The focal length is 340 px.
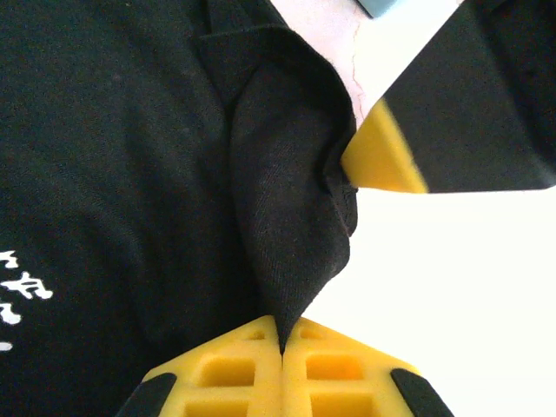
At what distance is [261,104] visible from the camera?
142mm

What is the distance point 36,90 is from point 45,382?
0.096 meters

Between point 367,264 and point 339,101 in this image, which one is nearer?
point 339,101

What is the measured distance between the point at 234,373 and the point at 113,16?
0.493 ft

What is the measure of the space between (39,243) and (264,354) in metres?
0.082

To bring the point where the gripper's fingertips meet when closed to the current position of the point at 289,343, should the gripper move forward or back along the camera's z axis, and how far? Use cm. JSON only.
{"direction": "back", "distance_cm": 1.9}

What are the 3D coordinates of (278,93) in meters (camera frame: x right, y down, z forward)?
(0.000, -0.048, 0.144)

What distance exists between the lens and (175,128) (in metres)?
0.135

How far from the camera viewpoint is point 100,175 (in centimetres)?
12.0

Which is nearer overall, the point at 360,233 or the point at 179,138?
the point at 179,138

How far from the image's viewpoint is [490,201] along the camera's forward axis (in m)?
0.260

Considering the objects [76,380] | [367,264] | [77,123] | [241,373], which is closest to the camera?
[241,373]

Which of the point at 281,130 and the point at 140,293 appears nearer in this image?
the point at 140,293

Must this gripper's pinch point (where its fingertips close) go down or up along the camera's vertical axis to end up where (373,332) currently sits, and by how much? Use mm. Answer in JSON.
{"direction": "down", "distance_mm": 23}

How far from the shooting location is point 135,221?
11.8cm

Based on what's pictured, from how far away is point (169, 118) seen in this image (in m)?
0.137

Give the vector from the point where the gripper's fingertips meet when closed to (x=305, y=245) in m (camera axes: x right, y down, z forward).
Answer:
(0.007, -0.023, 0.016)

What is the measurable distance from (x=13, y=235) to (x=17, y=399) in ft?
0.150

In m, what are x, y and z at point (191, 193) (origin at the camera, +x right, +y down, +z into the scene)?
(-0.032, -0.005, 0.128)

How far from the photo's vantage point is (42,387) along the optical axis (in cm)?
9.4

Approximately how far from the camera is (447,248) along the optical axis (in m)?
0.212

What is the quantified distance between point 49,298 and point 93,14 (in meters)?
0.115

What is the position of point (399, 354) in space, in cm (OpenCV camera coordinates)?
(5.8, 7.0, 16.2)

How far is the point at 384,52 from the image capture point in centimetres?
26.3

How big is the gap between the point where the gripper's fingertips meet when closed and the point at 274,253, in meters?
0.024

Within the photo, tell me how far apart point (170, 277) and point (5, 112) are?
78 millimetres

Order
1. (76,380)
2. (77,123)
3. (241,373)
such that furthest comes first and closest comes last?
(77,123)
(76,380)
(241,373)
